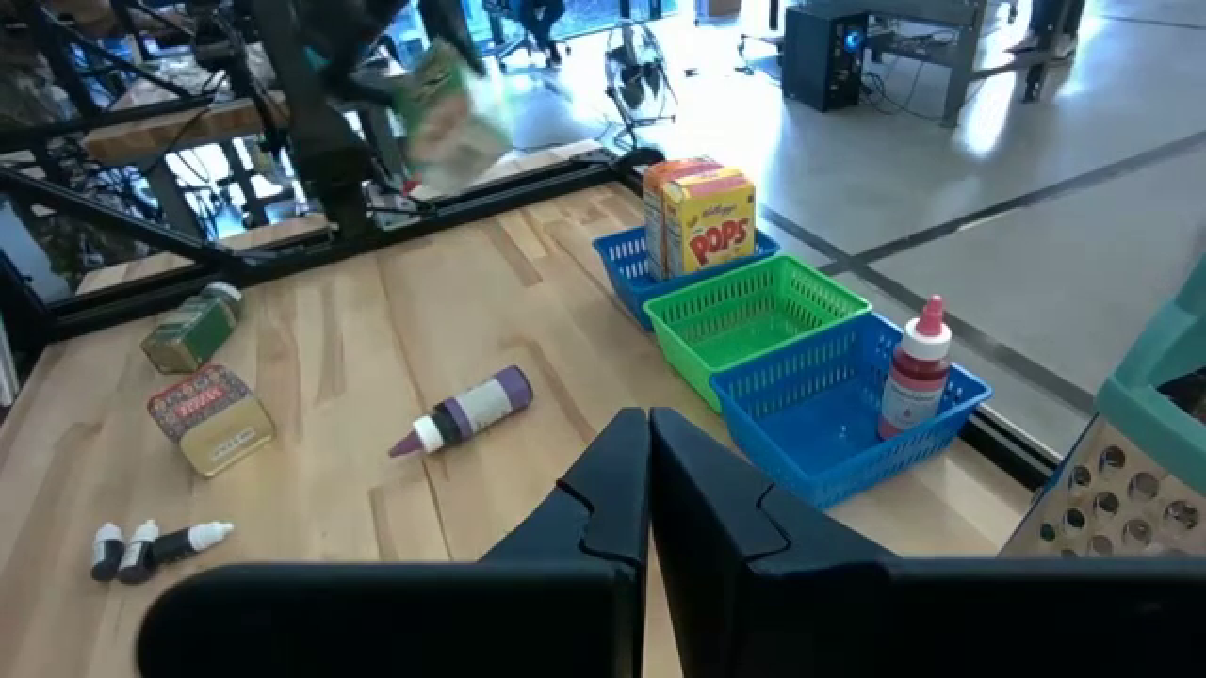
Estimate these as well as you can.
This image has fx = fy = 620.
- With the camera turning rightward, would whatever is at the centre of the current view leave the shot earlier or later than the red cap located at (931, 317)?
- earlier
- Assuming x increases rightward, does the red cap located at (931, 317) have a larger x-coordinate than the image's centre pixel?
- yes
